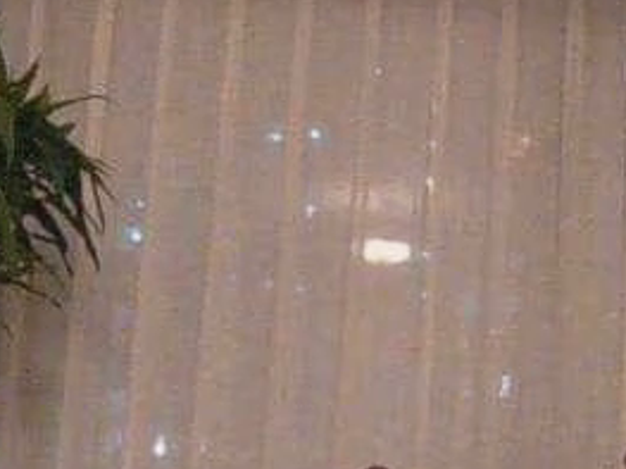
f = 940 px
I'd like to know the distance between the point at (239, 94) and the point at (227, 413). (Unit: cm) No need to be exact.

90 cm

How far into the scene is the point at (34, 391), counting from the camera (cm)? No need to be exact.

259 cm

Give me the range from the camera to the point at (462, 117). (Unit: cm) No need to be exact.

271 cm

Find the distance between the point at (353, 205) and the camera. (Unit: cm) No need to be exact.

267 cm

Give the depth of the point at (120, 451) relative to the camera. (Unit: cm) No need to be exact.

255 cm

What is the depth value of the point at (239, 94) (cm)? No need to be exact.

274 cm

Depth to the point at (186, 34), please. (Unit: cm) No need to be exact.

278 cm

